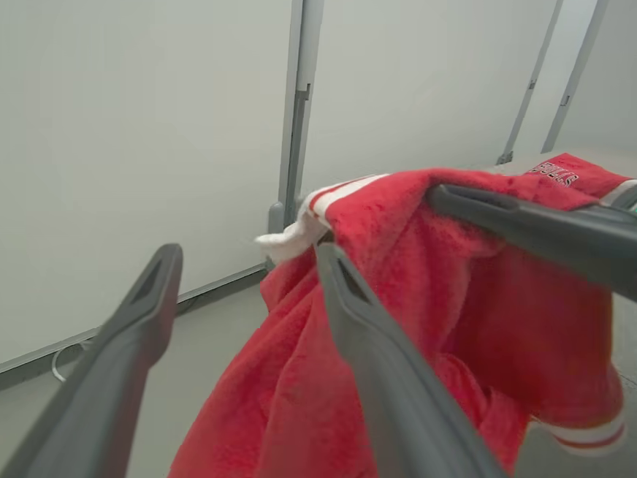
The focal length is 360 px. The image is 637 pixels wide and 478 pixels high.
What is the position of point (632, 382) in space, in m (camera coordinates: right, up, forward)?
(0.288, -0.133, 0.367)

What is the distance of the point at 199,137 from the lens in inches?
24.68

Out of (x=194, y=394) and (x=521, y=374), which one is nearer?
(x=521, y=374)

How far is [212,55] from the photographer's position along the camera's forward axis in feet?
1.898

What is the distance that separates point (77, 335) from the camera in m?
0.621

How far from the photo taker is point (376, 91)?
894mm

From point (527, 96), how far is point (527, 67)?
0.119m

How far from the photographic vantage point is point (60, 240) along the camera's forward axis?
528 millimetres

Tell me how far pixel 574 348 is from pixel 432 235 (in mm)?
62

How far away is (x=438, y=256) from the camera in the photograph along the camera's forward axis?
0.152 metres

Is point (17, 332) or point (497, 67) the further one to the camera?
point (497, 67)

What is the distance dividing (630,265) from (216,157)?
0.646 metres

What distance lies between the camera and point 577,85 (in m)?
1.308

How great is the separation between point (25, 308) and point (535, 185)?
707 mm

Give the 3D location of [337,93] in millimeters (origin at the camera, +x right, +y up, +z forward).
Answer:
(41, 331, 815)

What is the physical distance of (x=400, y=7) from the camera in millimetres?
818

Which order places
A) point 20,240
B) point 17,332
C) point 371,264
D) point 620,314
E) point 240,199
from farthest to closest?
point 240,199 → point 17,332 → point 20,240 → point 620,314 → point 371,264

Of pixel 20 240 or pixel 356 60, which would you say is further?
pixel 356 60

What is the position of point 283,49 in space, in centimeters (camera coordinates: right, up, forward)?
(-6.7, 36.6, 67.2)

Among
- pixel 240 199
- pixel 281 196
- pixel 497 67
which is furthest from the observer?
pixel 497 67

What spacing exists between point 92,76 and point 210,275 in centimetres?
47.0

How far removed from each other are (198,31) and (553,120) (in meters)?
1.321

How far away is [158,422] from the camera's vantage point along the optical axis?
1.943 feet
